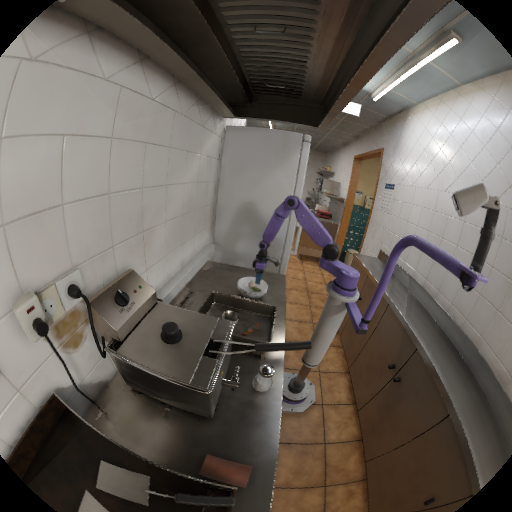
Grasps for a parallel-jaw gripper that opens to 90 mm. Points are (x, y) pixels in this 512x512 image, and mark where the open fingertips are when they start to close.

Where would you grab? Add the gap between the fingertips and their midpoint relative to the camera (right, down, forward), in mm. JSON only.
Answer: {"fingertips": [[255, 370], [275, 376]], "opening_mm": 71, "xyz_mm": [32, 389, 563]}

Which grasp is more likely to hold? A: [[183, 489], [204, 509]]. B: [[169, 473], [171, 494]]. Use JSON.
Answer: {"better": "A", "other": "finger_hits_object"}

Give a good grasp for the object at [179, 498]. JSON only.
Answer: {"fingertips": [[188, 490], [188, 507]]}

